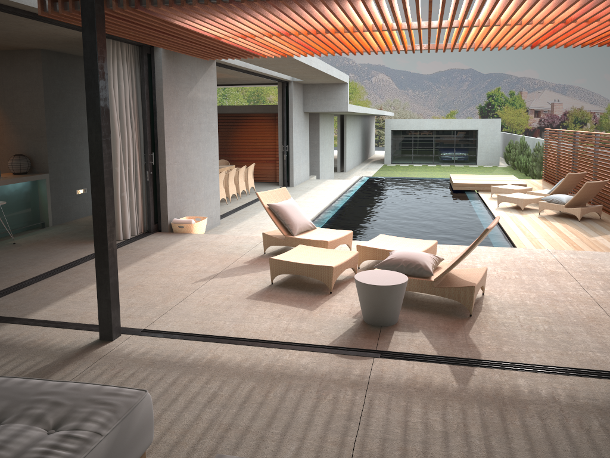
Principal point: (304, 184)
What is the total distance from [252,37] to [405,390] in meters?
4.53

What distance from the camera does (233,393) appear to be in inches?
135

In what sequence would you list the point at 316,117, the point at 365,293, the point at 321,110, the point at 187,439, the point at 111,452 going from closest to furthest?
1. the point at 111,452
2. the point at 187,439
3. the point at 365,293
4. the point at 321,110
5. the point at 316,117

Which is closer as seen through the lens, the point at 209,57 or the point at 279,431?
the point at 279,431

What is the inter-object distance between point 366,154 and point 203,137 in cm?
2726

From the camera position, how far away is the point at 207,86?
9859 mm

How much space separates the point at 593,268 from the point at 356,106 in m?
13.7

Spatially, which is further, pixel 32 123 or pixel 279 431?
pixel 32 123

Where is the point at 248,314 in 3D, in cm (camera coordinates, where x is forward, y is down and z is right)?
(488, 120, -52)

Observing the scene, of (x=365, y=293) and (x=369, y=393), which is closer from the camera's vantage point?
(x=369, y=393)

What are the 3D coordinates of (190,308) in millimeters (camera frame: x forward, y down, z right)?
(5045, 1186, -1093)

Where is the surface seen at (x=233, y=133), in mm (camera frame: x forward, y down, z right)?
(21469, -2097, -2903)

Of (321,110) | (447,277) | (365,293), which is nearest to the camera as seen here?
(365,293)

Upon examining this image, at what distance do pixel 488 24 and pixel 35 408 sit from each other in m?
5.52

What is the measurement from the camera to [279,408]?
10.7 ft

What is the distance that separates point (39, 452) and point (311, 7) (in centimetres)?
415

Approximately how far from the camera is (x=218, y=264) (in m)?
6.58

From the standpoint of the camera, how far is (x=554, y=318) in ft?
15.5

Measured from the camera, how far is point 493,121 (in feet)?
102

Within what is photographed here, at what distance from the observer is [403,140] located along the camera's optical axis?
3257 centimetres

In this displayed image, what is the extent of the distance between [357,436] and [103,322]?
234 cm

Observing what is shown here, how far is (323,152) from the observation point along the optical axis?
2126 centimetres

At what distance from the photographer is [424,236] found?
9473mm
